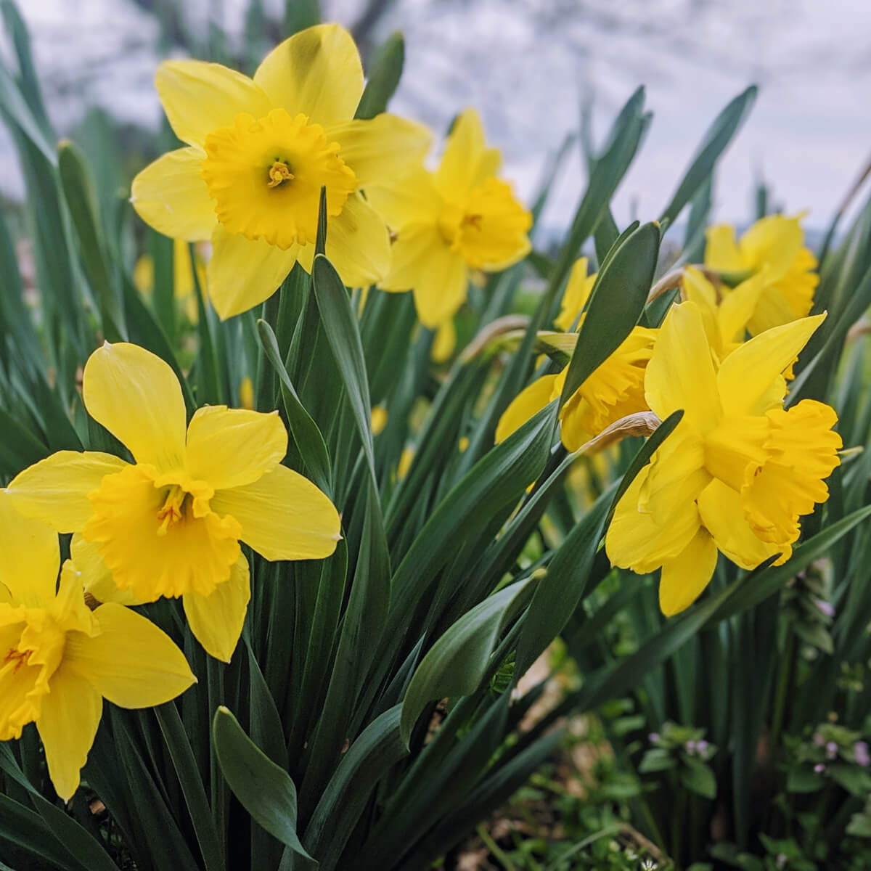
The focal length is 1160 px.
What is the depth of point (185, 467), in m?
0.317
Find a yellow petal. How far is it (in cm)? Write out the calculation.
Location: (68, 727)
Opposite edges: (64, 800), (73, 670)
Apparent size = sqrt((73 - 64)**2 + (800 - 670)**2) = 130 px
Actual size ~ 3.6 cm
Depth = focal length * actual size / apparent size = 1160 * 3.6 / 130 = 32.1 cm
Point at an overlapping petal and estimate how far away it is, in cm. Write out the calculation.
Location: (138, 402)
Opposite edges: (100, 348), (180, 467)
Apparent size = sqrt((180 - 100)**2 + (467 - 348)**2) = 143 px
Actual size ~ 3.9 cm
Depth = focal length * actual size / apparent size = 1160 * 3.9 / 143 = 31.6 cm
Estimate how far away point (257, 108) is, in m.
0.350
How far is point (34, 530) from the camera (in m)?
0.316
